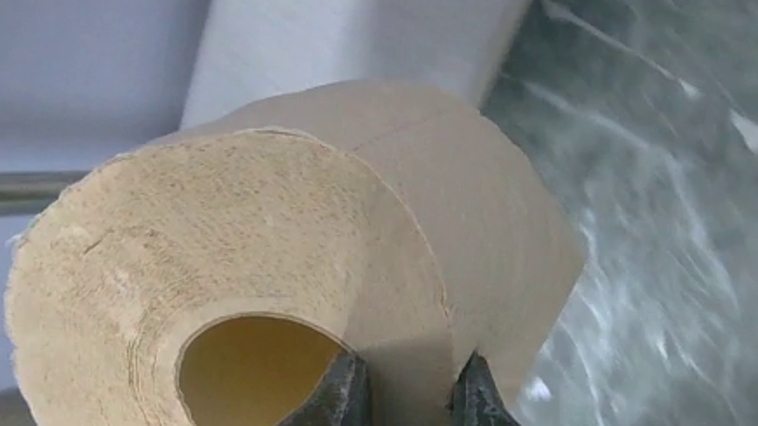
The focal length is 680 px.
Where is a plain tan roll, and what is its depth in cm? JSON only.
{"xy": [369, 218], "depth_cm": 11.8}
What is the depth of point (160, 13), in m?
0.42
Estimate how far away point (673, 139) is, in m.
0.33
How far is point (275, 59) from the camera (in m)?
0.39
